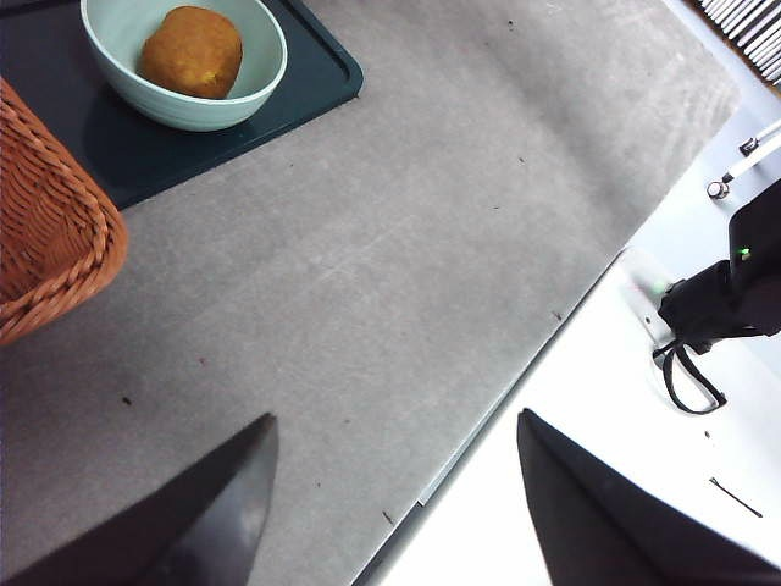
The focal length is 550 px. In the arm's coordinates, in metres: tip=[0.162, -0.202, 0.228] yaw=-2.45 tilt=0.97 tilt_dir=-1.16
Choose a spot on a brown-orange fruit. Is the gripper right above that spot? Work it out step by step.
Brown-orange fruit: pixel (190, 51)
Spot straight below the gripper: (251, 551)
Offset right in the picture ~ -0.085 m
Offset up in the picture ~ 0.275 m
Picture right, in the arm's axes = (cos(yaw), sin(yaw)) = (cos(-2.45), sin(-2.45)) = (-0.770, -0.638)
Picture up, in the arm's axes = (-sin(yaw), cos(yaw)) = (0.638, -0.770)
Move = offset right * picture right + offset up * picture up = -0.085 * (-0.770, -0.638) + 0.275 * (0.638, -0.770) = (0.241, -0.158) m
Target = tip + move = (0.162, -0.202) + (0.241, -0.158) = (0.403, -0.360) m
Length of the move = sqrt(0.241**2 + (-0.158)**2) = 0.288 m
Lined up (within 0.02 m)? 0.288 >= 0.02, so no
